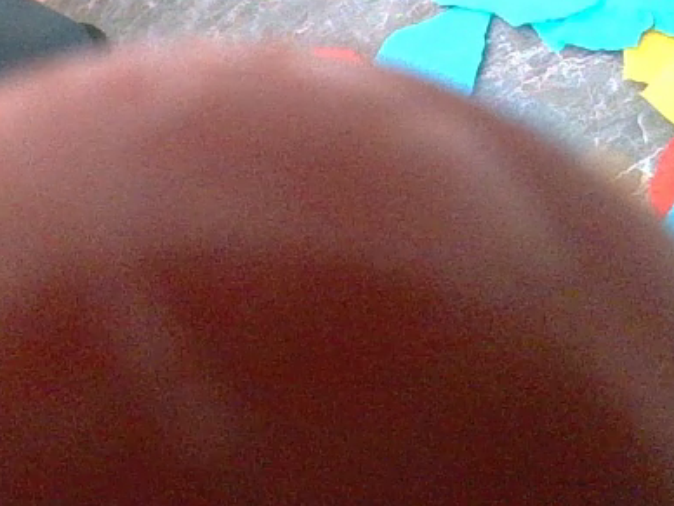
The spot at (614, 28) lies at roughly 29.3 cm from the camera.
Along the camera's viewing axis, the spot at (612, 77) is 29.1 cm out.
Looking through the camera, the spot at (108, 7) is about 60.8 cm away.
